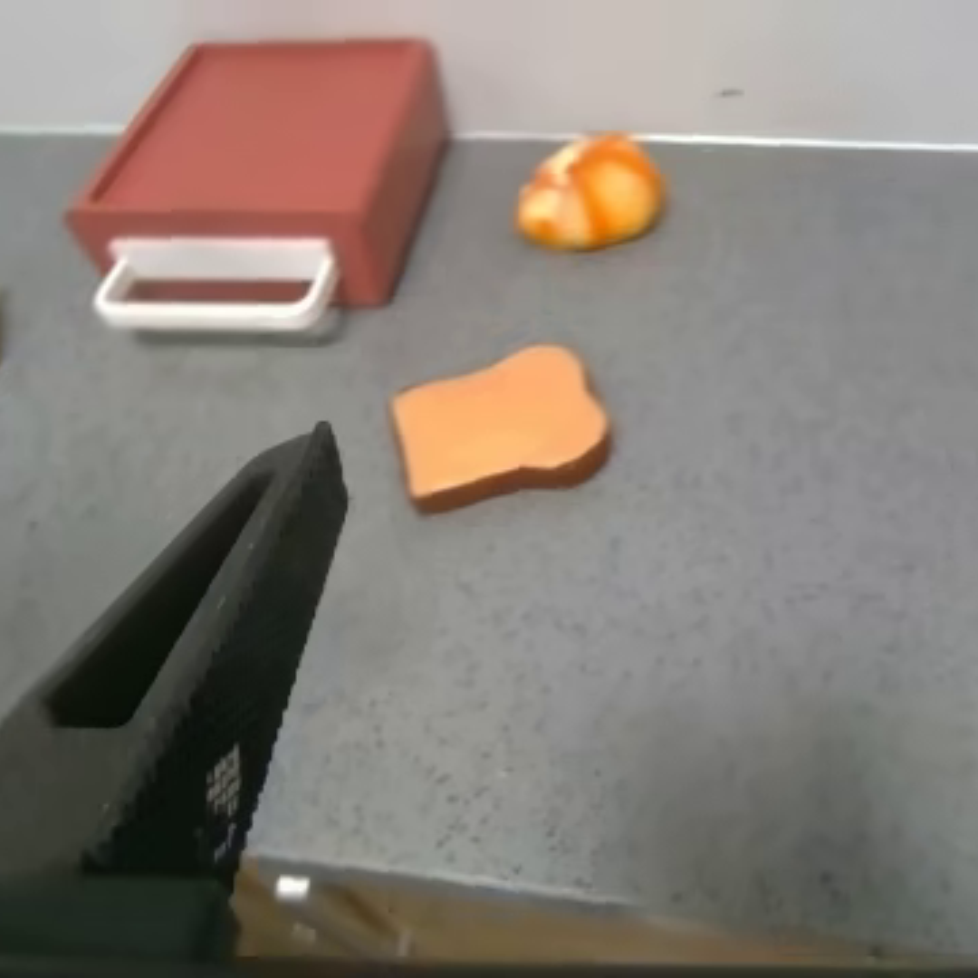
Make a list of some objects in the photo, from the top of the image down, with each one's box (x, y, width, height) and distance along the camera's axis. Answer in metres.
- red toy oven: [65, 41, 383, 293], 0.572 m
- orange bread roll: [516, 133, 147, 117], 0.599 m
- toy bread slice: [391, 345, 218, 168], 0.503 m

